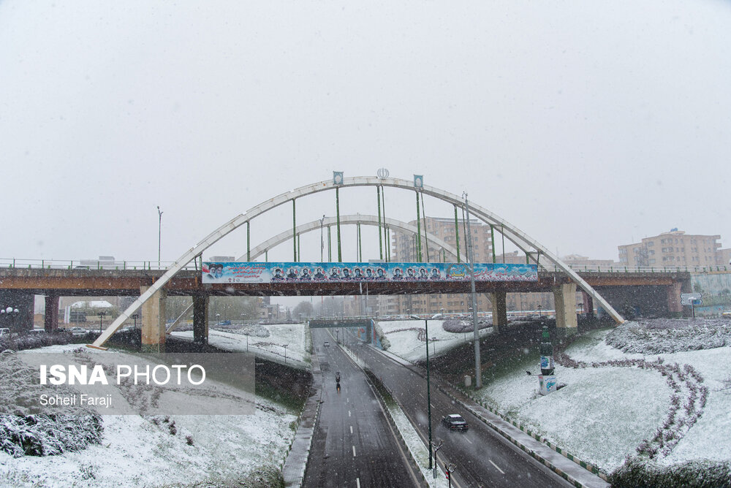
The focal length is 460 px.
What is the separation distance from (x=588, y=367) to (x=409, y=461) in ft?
68.7

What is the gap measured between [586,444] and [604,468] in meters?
3.10

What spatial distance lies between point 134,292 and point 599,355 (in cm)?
4666

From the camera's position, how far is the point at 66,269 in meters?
42.5

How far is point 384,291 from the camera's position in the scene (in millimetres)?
52844

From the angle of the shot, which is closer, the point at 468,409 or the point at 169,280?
the point at 468,409

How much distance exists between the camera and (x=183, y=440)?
910 inches

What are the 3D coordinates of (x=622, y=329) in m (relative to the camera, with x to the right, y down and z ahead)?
(25.99, 8.69, 46.66)

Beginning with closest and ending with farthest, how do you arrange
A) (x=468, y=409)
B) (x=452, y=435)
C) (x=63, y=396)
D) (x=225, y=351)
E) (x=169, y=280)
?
(x=63, y=396) < (x=452, y=435) < (x=468, y=409) < (x=169, y=280) < (x=225, y=351)

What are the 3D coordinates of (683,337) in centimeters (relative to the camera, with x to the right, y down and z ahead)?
(2543, 750, 3684)

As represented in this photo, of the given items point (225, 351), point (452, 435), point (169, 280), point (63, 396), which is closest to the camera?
point (63, 396)

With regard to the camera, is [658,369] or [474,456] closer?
[474,456]

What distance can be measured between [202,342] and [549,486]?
4713 centimetres

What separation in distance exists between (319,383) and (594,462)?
3595 cm

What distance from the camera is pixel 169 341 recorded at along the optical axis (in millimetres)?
55281

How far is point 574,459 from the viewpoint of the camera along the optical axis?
24250 mm

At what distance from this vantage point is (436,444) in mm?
27500

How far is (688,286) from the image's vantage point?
69625 millimetres

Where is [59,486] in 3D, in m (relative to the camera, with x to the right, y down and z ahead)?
(-9.91, 7.87, 14.95)

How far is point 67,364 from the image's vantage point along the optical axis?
29.6 m

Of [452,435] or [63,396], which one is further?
[452,435]

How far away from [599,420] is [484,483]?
10.4m

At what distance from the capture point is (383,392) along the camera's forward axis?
45.8 m
